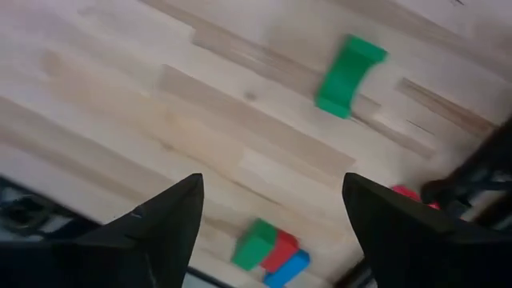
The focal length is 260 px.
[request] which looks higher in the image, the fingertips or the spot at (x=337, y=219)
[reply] The fingertips
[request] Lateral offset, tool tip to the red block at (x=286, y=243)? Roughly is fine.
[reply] Right by 3 cm
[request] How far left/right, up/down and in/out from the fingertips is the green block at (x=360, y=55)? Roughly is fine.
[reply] Right by 7 cm / up by 5 cm / forward by 11 cm
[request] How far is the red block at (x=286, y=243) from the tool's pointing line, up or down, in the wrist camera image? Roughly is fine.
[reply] Down by 17 cm
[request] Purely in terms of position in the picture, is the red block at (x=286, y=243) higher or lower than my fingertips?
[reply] Lower
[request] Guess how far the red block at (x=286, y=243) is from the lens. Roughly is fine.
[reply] 31 cm
